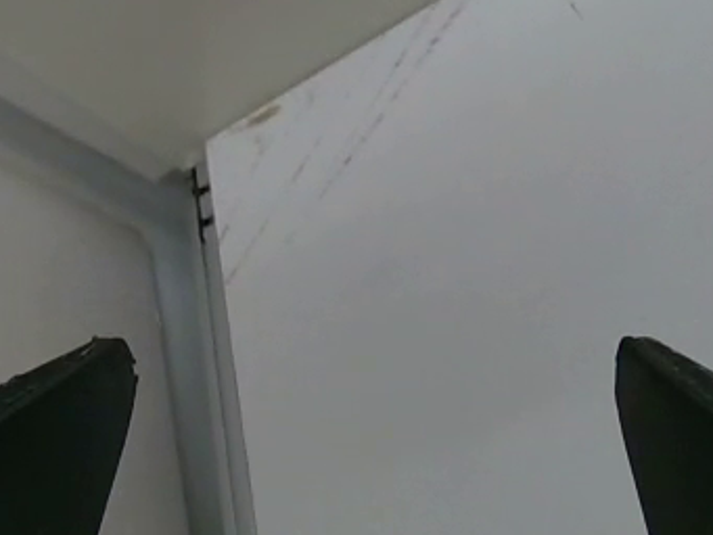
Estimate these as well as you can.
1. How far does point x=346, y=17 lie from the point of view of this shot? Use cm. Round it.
57 centimeters.
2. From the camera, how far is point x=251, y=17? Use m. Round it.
0.56 meters.
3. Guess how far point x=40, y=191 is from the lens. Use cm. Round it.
63 centimeters.
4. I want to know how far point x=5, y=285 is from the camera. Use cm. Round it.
56 centimeters.
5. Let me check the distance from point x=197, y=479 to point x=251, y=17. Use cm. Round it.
34 centimeters.
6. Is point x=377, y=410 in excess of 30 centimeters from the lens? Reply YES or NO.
YES.
